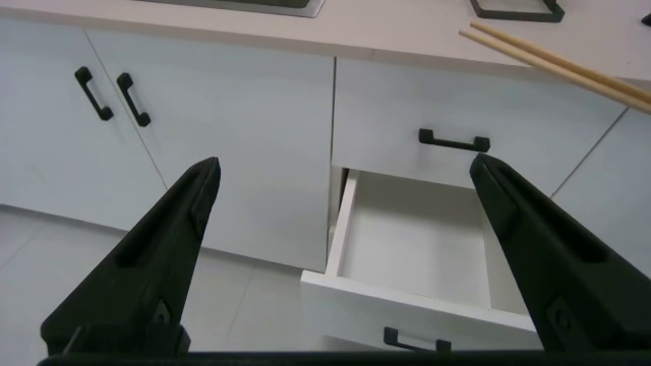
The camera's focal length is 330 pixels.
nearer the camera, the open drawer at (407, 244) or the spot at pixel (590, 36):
The spot at pixel (590, 36)
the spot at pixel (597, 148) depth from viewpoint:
47 cm
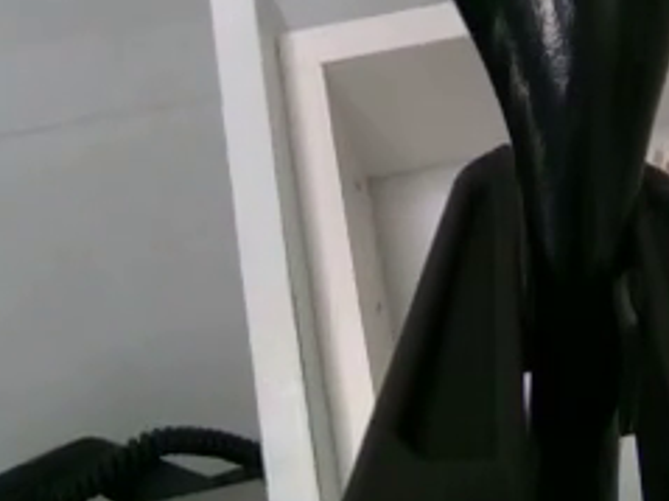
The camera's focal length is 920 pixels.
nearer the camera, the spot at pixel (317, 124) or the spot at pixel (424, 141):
The spot at pixel (317, 124)
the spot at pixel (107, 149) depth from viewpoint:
101 cm
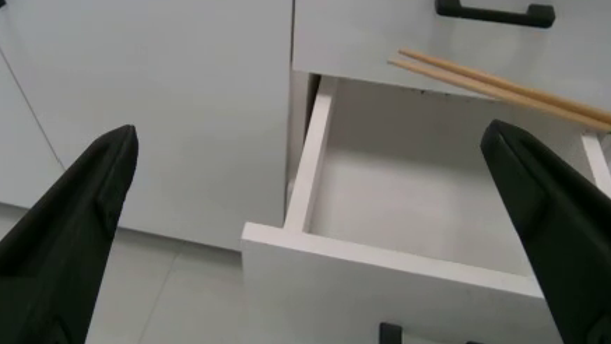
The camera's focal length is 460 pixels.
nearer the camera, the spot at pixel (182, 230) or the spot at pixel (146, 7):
The spot at pixel (146, 7)
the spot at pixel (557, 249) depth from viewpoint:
10 cm
